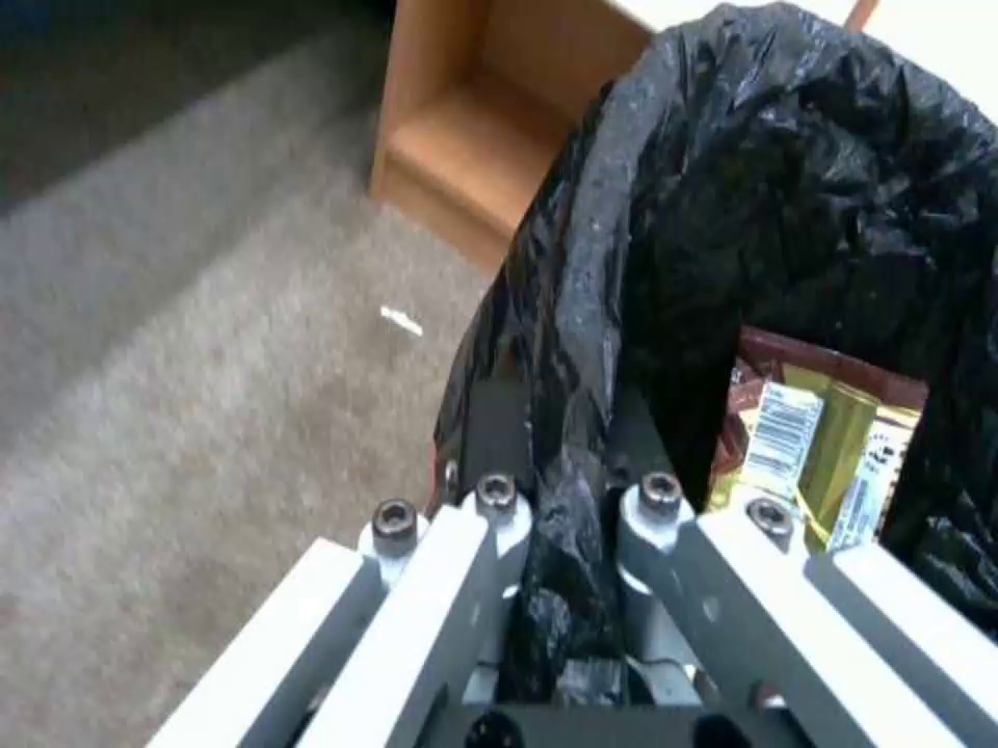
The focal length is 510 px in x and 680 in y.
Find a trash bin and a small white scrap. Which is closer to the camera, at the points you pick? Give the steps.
Trash bin: pixel (790, 177), depth ≈ 17.3 cm
Small white scrap: pixel (400, 322), depth ≈ 53.9 cm
Depths: 17.3 < 53.9
Closer: trash bin
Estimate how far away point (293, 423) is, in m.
0.438
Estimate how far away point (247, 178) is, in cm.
58.3
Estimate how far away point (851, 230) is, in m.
0.183
